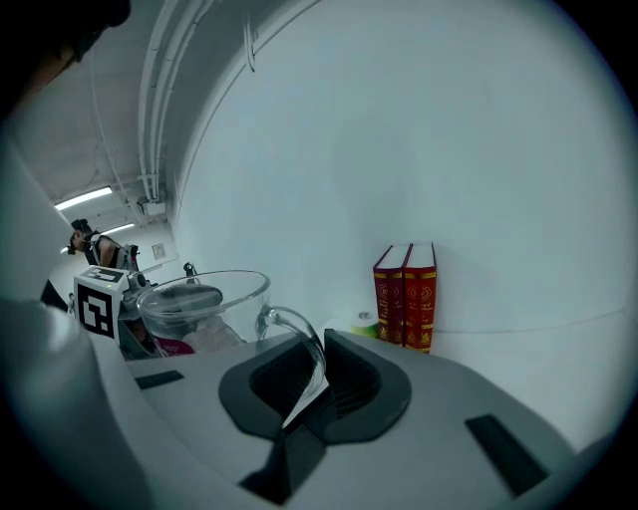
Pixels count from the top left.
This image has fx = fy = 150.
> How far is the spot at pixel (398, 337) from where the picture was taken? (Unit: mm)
approximately 252 millimetres
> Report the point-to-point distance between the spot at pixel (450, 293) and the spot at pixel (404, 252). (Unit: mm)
approximately 193 millimetres
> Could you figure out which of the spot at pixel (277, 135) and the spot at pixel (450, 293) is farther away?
the spot at pixel (277, 135)
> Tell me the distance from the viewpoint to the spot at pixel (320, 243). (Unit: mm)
approximately 509 millimetres
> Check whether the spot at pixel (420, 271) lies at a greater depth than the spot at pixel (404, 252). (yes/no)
no
